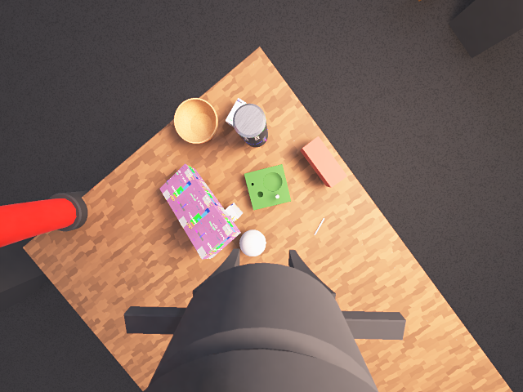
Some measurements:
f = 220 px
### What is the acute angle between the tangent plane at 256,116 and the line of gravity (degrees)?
Approx. 90 deg

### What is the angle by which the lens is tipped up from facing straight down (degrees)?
Approx. 7 deg

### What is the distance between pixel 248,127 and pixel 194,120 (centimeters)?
Approx. 19.2 centimetres

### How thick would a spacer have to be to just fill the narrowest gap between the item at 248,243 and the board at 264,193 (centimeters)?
Approx. 4.2 centimetres

